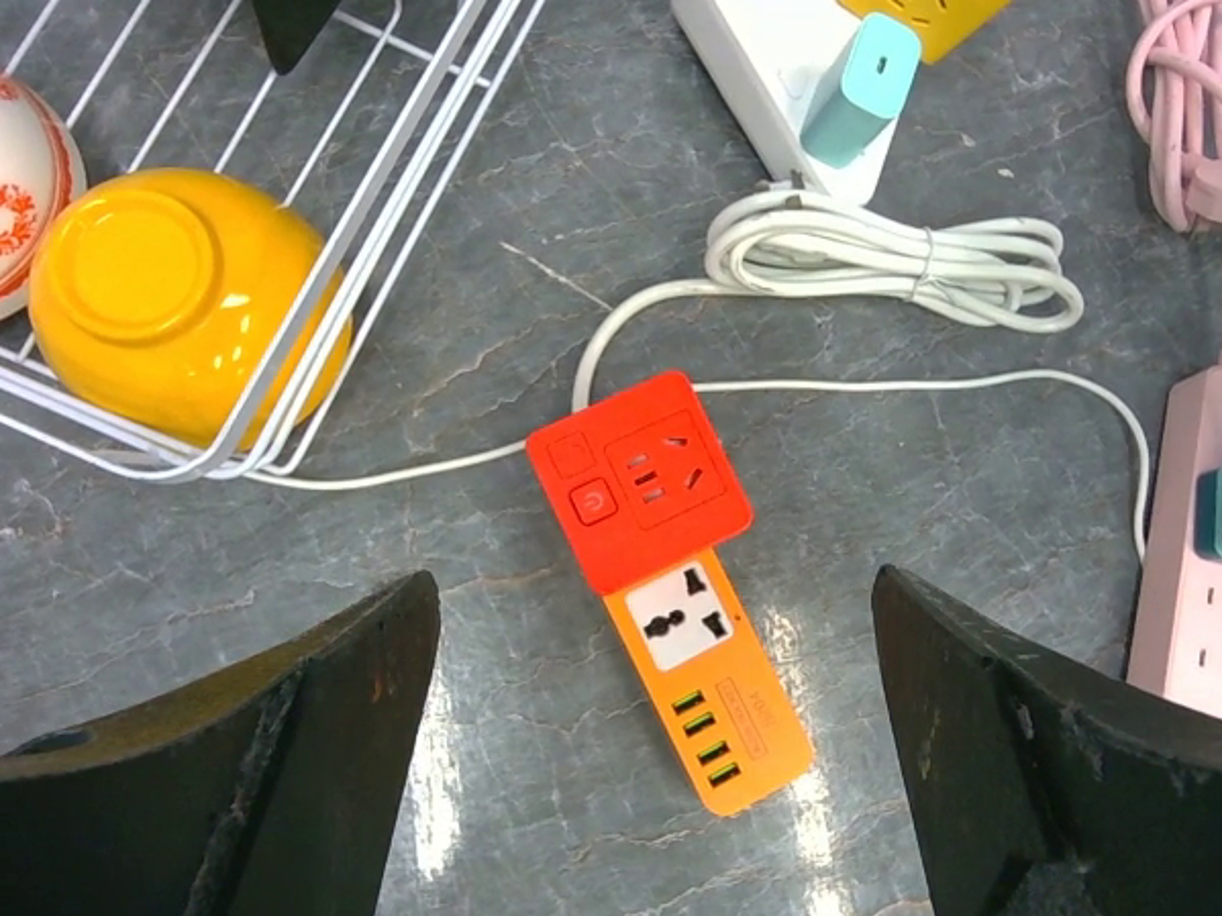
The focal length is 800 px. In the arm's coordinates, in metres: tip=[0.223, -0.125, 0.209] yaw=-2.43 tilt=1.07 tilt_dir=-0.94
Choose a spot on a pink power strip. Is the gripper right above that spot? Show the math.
Pink power strip: pixel (1198, 623)
Where the gripper would land: (598, 623)
Gap right in the image ≈ 0.258 m
Gap up in the image ≈ -0.002 m
Image right, in the arm's axes = (cos(yaw), sin(yaw)) = (cos(-2.43), sin(-2.43)) = (-0.757, -0.653)
Image up, in the arm's axes = (-sin(yaw), cos(yaw)) = (0.653, -0.757)
Move = gap right × image right + gap up × image up = 0.258 × (-0.757, -0.653) + (-0.002) × (0.653, -0.757) = (-0.197, -0.167) m
New position = tip + move = (0.223, -0.125) + (-0.197, -0.167) = (0.026, -0.292) m
Distance to move = √((-0.197)² + (-0.167)²) = 0.258 m
Lined up (within 0.02 m)? 0.258 ≥ 0.02, so no
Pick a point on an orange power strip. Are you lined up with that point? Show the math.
Orange power strip: pixel (637, 474)
Where the gripper would land: (598, 623)
Gap right in the image ≈ 0.007 m
Gap up in the image ≈ 0.045 m
Image right, in the arm's axes = (cos(yaw), sin(yaw)) = (cos(-2.43), sin(-2.43)) = (-0.757, -0.653)
Image up, in the arm's axes = (-sin(yaw), cos(yaw)) = (0.653, -0.757)
Move = gap right × image right + gap up × image up = 0.007 × (-0.757, -0.653) + 0.045 × (0.653, -0.757) = (0.024, -0.039) m
New position = tip + move = (0.223, -0.125) + (0.024, -0.039) = (0.247, -0.164) m
Distance to move = √(0.024² + (-0.039)²) = 0.046 m
Lined up (within 0.02 m)? 0.046 ≥ 0.02, so no
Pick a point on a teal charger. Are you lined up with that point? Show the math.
Teal charger: pixel (863, 90)
Where the gripper would land: (598, 623)
Gap right in the image ≈ 0.096 m
Gap up in the image ≈ 0.202 m
Image right, in the arm's axes = (cos(yaw), sin(yaw)) = (cos(-2.43), sin(-2.43)) = (-0.757, -0.653)
Image up, in the arm's axes = (-sin(yaw), cos(yaw)) = (0.653, -0.757)
Move = gap right × image right + gap up × image up = 0.096 × (-0.757, -0.653) + 0.202 × (0.653, -0.757) = (0.059, -0.216) m
New position = tip + move = (0.223, -0.125) + (0.059, -0.216) = (0.282, -0.341) m
Distance to move = √(0.059² + (-0.216)²) = 0.224 m
Lined up (within 0.02 m)? 0.224 ≥ 0.02, so no
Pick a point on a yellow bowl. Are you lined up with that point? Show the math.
Yellow bowl: pixel (170, 274)
Where the gripper would land: (598, 623)
Gap right in the image ≈ -0.147 m
Gap up in the image ≈ 0.112 m
Image right, in the arm's axes = (cos(yaw), sin(yaw)) = (cos(-2.43), sin(-2.43)) = (-0.757, -0.653)
Image up, in the arm's axes = (-sin(yaw), cos(yaw)) = (0.653, -0.757)
Move = gap right × image right + gap up × image up = -0.147 × (-0.757, -0.653) + 0.112 × (0.653, -0.757) = (0.184, 0.011) m
New position = tip + move = (0.223, -0.125) + (0.184, 0.011) = (0.407, -0.114) m
Distance to move = √(0.184² + 0.011²) = 0.184 m
Lined up (within 0.02 m)? 0.184 ≥ 0.02, so no
